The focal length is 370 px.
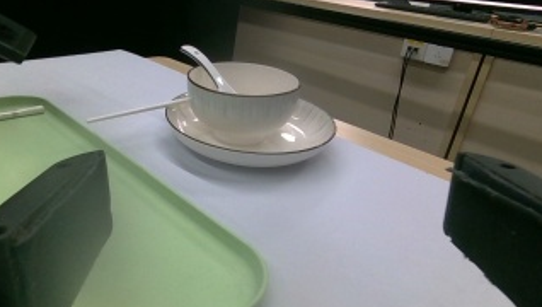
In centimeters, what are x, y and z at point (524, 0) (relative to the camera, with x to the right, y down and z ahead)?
(103.3, -62.7, 156.9)

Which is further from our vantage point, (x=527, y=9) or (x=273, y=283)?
(x=527, y=9)

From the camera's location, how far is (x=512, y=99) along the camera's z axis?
132.6cm

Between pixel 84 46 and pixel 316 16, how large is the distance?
105.2cm

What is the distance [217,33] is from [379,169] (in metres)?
1.096

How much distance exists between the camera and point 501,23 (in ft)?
4.594

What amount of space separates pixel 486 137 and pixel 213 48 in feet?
3.449

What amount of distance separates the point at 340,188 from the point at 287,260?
4.48 inches

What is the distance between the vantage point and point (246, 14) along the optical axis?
74.69 inches

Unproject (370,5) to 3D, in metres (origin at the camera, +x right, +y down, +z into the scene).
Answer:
(0.431, -0.644, 1.626)

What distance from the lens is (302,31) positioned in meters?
1.729

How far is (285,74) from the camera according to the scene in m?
0.395

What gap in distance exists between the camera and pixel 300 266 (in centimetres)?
24.9

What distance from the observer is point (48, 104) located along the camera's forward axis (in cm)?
38.8

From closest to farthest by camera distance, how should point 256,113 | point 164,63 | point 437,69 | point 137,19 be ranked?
point 256,113 < point 164,63 < point 137,19 < point 437,69

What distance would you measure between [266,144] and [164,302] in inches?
8.57

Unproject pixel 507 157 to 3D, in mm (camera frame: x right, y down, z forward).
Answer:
(847, 14, 1396)

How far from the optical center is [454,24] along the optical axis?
132.1cm

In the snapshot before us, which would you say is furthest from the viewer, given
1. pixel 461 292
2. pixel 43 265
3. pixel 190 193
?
pixel 190 193

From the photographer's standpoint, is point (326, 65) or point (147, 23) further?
point (326, 65)

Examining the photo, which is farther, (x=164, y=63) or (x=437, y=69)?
(x=437, y=69)

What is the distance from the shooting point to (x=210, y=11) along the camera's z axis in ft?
4.194

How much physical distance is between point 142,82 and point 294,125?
25.2 centimetres
